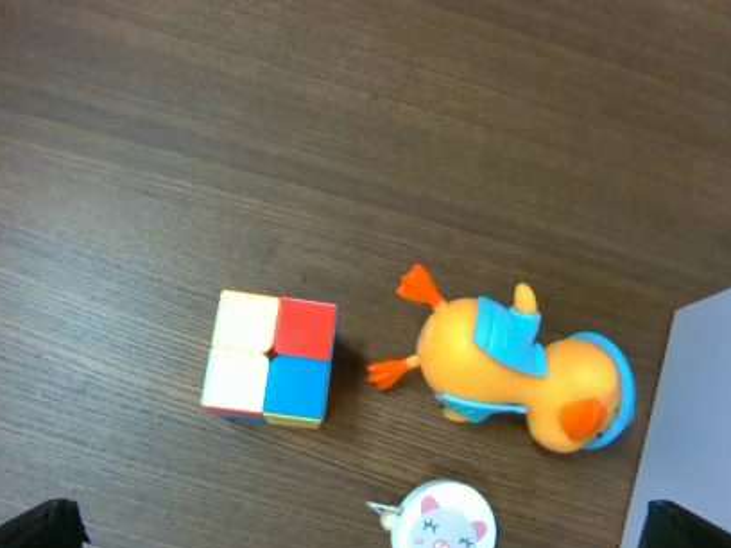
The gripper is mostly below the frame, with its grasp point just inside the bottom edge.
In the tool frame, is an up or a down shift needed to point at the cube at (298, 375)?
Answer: down
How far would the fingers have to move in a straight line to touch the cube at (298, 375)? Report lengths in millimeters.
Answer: ~145 millimeters
